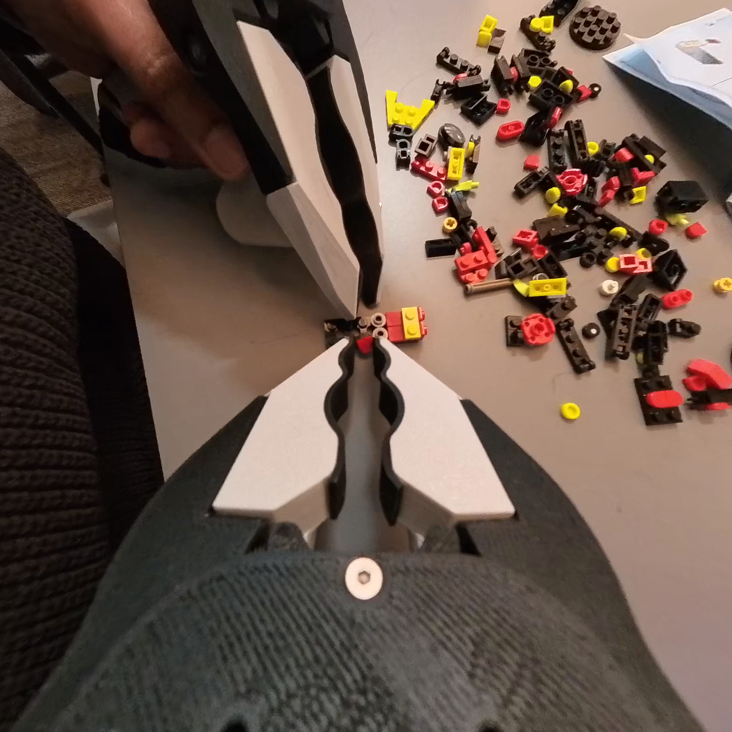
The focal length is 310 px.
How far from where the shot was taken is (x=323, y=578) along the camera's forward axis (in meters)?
0.05

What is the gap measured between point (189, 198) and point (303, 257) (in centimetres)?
10.7

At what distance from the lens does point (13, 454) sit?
0.09 m

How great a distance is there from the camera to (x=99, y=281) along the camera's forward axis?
16.5 centimetres

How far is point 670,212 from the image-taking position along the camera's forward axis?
17.7 centimetres

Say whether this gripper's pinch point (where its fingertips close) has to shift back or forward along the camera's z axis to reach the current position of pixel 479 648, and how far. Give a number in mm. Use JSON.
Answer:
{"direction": "back", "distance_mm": 110}

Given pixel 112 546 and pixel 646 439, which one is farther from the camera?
pixel 646 439

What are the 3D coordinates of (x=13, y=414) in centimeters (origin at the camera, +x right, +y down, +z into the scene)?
(-11.1, 1.5, 9.7)

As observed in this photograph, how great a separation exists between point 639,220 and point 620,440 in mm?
129

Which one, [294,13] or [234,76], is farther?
[294,13]

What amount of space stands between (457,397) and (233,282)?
0.450ft

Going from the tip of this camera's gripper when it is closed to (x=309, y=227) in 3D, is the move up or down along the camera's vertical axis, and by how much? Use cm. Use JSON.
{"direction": "up", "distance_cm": 3.7}

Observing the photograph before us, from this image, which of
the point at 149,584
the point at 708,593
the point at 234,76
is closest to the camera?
the point at 149,584

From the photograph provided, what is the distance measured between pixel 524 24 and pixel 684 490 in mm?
297

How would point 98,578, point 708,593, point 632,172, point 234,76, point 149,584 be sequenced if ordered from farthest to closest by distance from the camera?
point 632,172 → point 708,593 → point 98,578 → point 234,76 → point 149,584

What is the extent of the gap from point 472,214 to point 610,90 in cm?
13.2

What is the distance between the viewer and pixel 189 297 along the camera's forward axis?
16.7 centimetres

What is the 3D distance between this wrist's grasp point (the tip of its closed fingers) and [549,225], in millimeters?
125

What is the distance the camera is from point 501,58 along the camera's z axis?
7.62 inches

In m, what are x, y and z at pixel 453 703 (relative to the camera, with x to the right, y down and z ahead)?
(0.011, 0.042, 0.038)

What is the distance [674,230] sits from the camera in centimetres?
17.8

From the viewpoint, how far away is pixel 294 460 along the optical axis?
0.244 ft

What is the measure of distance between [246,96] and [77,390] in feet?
0.39

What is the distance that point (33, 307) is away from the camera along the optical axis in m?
0.11

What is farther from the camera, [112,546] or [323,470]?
[112,546]

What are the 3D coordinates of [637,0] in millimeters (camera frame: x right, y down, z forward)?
(189, -255, 214)

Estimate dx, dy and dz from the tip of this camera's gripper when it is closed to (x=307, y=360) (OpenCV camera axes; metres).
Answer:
(-0.030, 0.012, 0.008)
